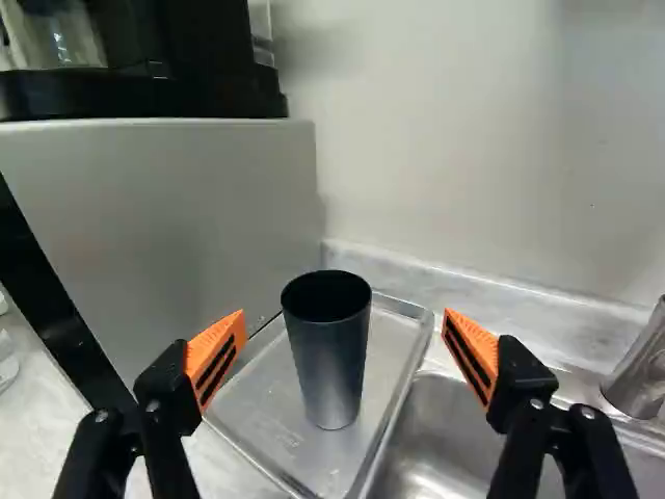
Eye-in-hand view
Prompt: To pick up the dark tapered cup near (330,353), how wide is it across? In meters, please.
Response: 0.073

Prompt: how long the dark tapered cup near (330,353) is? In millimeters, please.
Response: 182

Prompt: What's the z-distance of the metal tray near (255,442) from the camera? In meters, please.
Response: 0.275

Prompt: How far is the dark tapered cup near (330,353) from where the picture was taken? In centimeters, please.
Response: 22.3

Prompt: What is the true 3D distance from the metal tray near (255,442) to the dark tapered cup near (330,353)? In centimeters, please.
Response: 15.6

